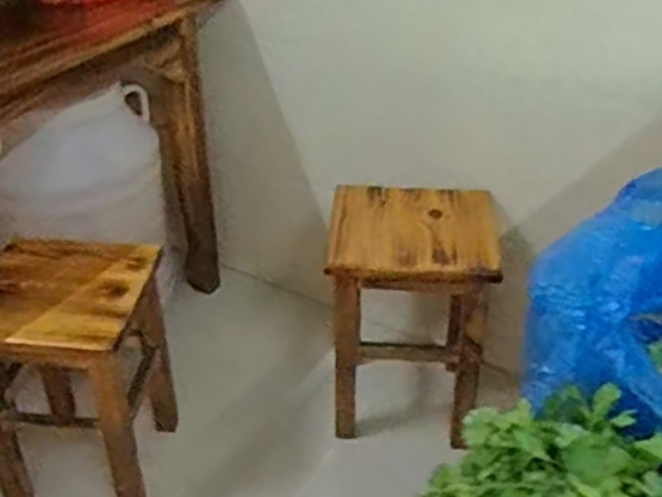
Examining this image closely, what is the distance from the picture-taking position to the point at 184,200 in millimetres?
1849

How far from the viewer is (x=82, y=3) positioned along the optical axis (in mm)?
1542

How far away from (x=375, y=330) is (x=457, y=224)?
324 millimetres

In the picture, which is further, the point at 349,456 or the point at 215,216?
the point at 215,216

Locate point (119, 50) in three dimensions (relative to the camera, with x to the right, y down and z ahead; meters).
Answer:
(-0.410, -0.384, 1.525)

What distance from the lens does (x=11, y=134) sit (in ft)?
4.943

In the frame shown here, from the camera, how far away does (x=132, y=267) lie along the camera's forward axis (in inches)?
50.69

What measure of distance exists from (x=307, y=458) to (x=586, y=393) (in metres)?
1.082

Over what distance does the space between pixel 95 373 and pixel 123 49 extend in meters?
0.656

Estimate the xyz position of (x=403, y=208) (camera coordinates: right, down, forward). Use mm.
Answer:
(128, -71, 1462)

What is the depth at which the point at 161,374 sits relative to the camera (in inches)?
53.01

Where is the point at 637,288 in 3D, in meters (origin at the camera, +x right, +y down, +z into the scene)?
(0.203, 0.026, 0.556)

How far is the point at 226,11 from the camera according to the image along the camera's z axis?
169.5 centimetres

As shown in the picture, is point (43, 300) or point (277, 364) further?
point (277, 364)

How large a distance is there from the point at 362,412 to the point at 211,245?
620mm

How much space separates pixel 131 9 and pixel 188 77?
196 mm

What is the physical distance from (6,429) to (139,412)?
0.721ft

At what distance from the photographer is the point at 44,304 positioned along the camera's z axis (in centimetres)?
123.4

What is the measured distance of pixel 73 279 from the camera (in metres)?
1.260

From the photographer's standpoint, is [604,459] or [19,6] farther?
[19,6]

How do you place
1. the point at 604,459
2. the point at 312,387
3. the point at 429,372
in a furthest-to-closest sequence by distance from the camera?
the point at 312,387 → the point at 429,372 → the point at 604,459

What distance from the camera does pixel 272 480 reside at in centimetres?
155.6

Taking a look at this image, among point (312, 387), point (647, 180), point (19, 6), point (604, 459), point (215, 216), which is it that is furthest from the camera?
point (215, 216)
